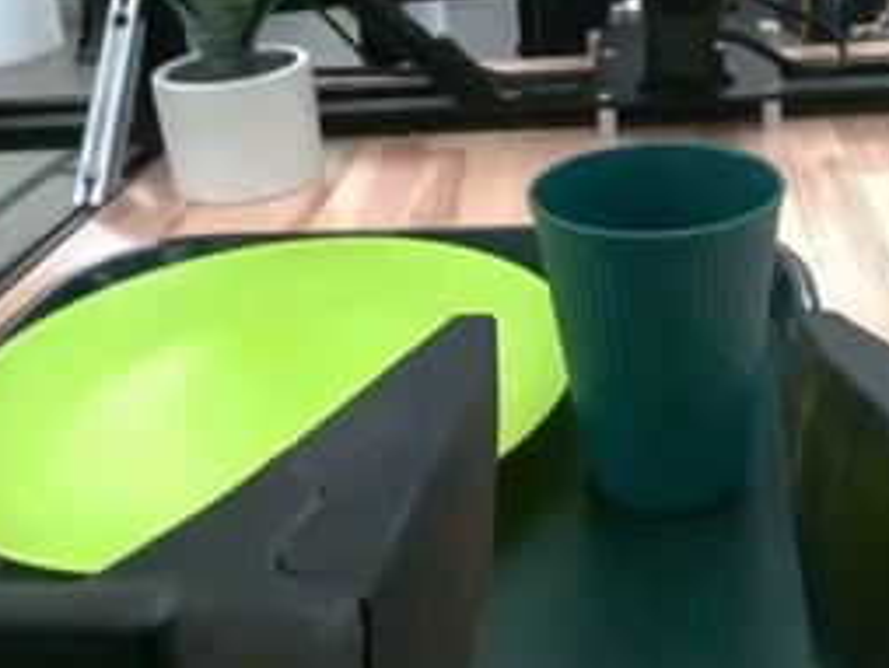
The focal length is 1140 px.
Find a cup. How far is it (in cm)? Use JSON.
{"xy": [649, 375], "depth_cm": 34.9}
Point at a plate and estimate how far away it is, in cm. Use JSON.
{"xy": [159, 386], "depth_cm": 47.3}
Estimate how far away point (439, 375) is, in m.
0.09
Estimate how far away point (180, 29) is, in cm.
76.7
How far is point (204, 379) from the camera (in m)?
0.48
